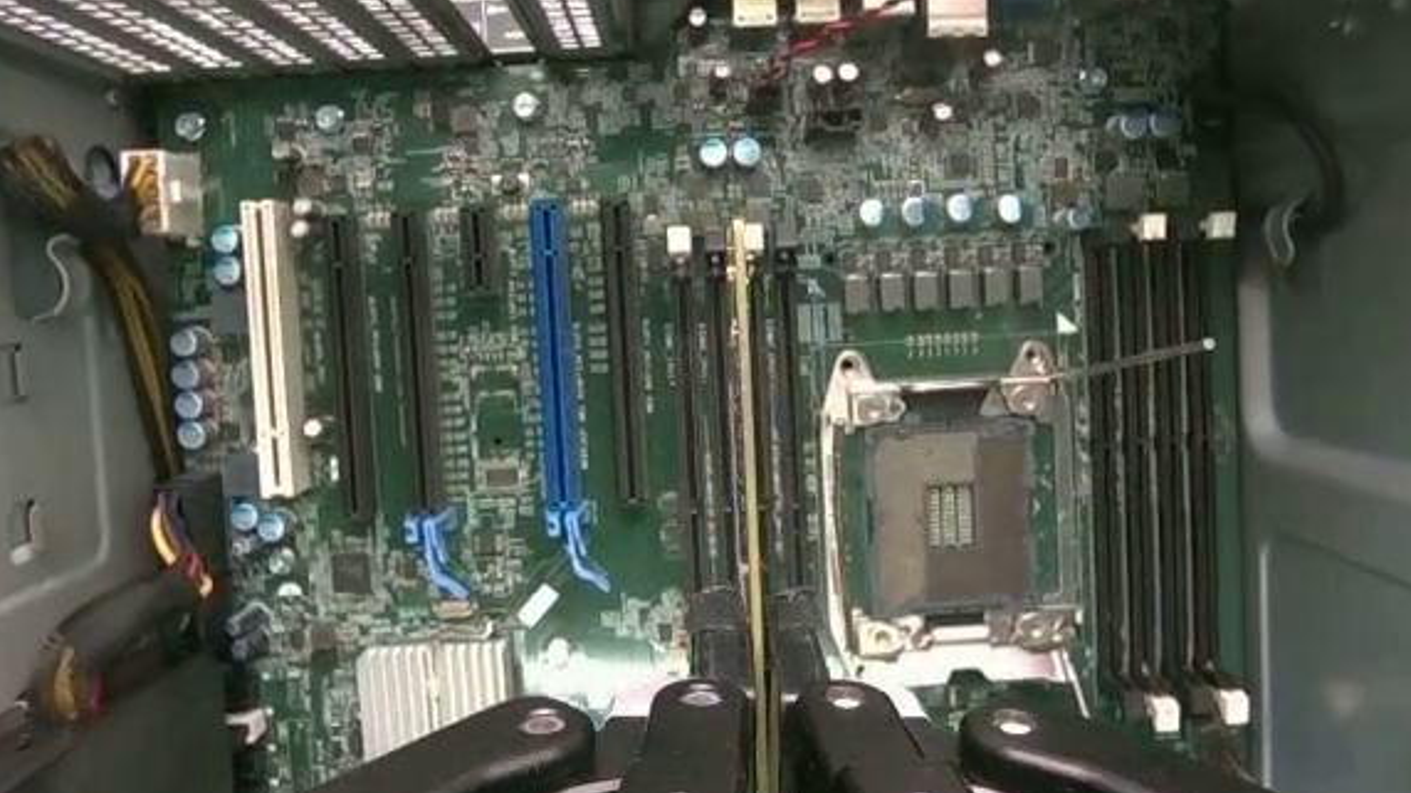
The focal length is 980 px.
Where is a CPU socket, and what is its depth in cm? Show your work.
Location: (942, 517)
Edge pixels: (943, 379), (952, 675)
Size in the image = sqrt((952 - 943)^2 + (675 - 379)^2) = 296 px
Actual size ≈ 8.8 cm
Distance = focal length * actual size / size in the image = 980 * 8.8 / 296 = 29.1 cm
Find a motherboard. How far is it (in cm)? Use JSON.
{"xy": [485, 418], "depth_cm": 29.4}
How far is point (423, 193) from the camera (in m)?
0.292
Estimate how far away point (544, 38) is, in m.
0.267
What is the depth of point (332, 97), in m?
0.290
